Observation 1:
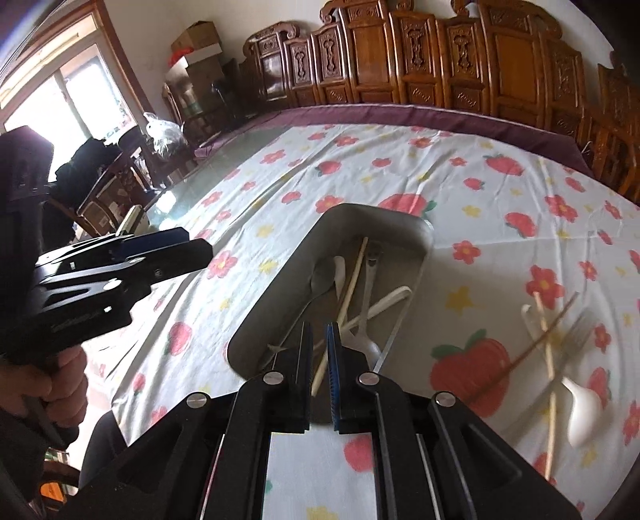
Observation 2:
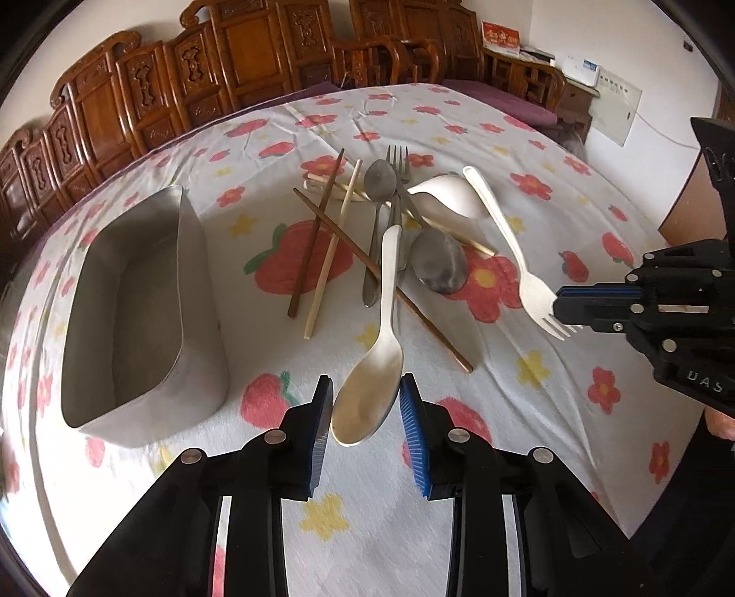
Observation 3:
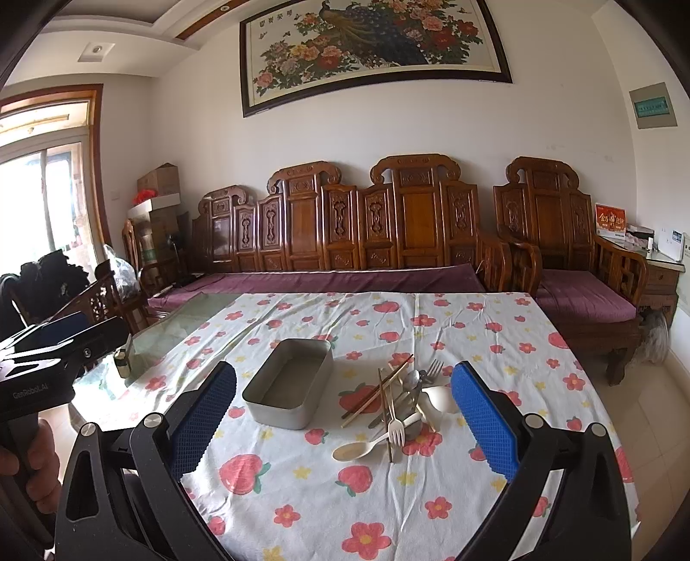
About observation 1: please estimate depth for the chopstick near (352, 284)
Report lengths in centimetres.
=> 25.2 centimeters
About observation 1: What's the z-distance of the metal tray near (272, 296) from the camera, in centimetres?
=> 22.8 centimeters
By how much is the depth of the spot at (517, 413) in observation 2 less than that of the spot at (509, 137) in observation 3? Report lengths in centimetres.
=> 99.0 centimeters
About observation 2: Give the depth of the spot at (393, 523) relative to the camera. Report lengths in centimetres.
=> 11.4 centimeters
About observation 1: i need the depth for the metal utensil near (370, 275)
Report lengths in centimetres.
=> 26.3 centimeters
